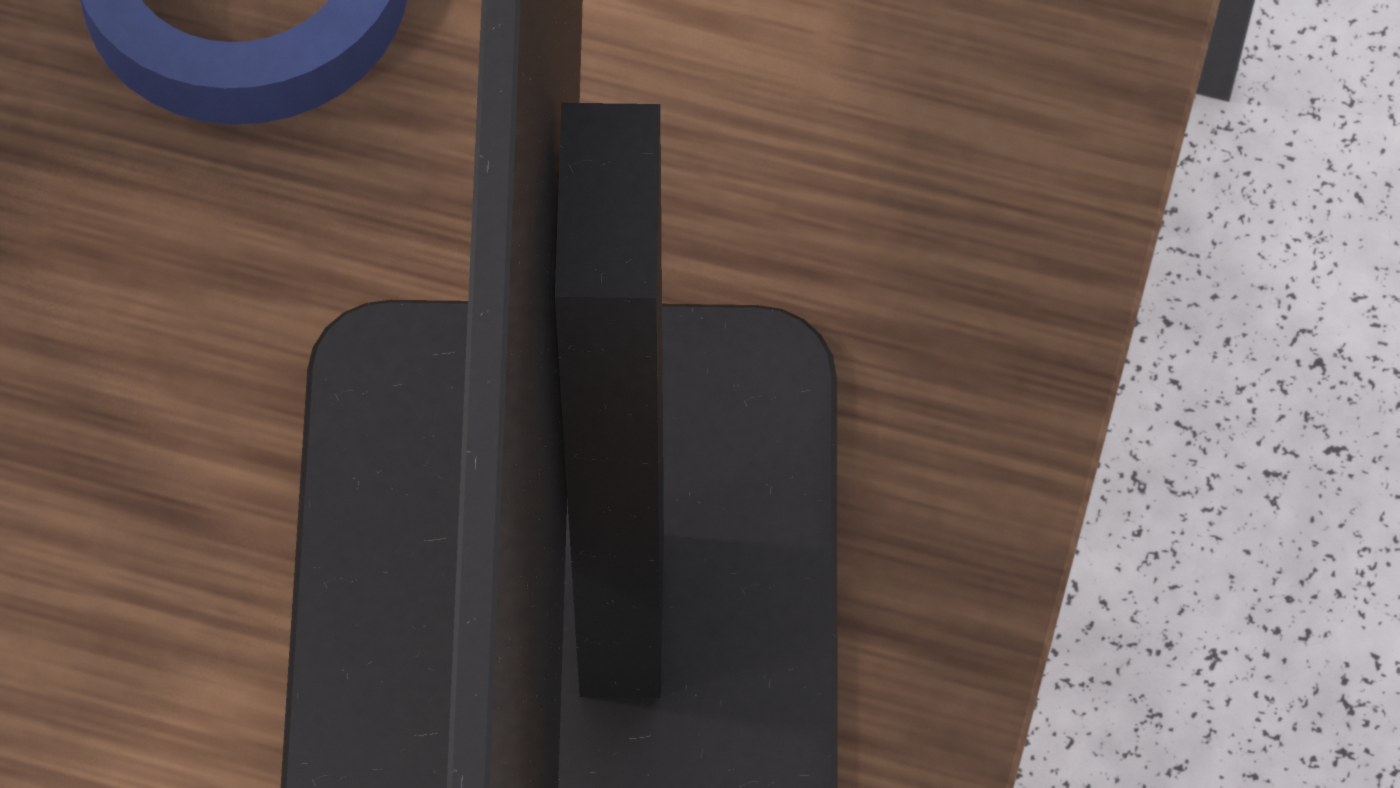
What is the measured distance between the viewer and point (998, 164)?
1.304 meters

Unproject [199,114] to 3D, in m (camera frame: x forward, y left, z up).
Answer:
(1.305, 0.166, 0.093)

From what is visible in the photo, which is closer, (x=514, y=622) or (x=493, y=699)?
(x=493, y=699)

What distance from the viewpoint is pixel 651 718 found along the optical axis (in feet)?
3.960

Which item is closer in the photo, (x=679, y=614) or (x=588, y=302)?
(x=588, y=302)

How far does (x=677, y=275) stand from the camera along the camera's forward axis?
128.5cm

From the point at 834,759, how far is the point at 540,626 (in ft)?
0.899

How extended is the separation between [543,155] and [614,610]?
0.830 feet

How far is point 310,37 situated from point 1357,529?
919 millimetres

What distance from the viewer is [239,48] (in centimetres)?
129.4

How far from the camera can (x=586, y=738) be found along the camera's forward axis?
120.4 centimetres

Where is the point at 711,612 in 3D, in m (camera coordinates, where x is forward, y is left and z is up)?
(1.222, -0.004, -0.068)

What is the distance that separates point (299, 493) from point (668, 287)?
0.140 metres

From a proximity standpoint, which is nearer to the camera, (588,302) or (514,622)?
(514,622)

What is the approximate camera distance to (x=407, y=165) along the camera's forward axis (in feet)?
4.273

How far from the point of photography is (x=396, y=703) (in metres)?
1.209

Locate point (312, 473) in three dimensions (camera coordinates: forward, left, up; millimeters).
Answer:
(1242, 123, -25)

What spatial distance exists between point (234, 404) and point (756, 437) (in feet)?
0.554

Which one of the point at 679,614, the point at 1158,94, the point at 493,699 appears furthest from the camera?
the point at 1158,94

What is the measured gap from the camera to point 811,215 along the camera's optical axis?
1.295m

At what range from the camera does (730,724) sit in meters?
1.206

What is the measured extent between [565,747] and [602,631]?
0.057m

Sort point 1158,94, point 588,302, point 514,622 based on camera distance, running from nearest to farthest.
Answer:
point 514,622 < point 588,302 < point 1158,94
